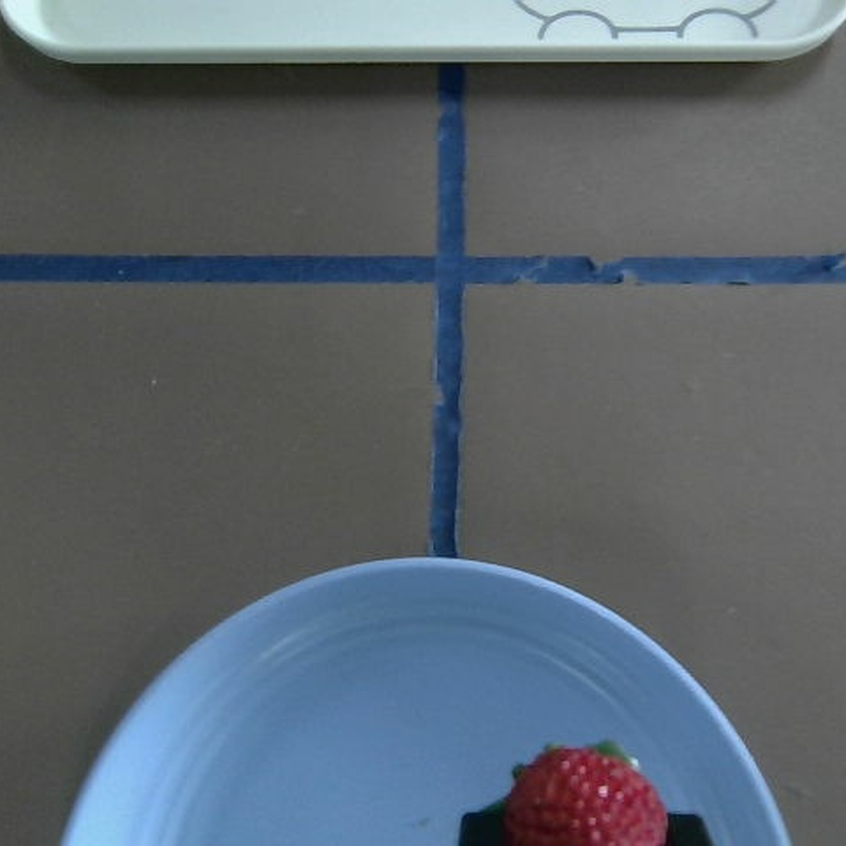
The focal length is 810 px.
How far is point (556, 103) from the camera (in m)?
0.29
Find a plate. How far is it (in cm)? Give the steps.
Location: (78, 30)
Edge pixels: (14, 30), (834, 30)
Span in pixels = 834 - 14 = 820 px
Physical span ≈ 29.2 cm
Distance from the camera = focal length * physical span / span in pixels = 810 * 29.2 / 820 = 28.8 cm
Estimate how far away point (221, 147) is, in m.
0.29
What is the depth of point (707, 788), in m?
0.23
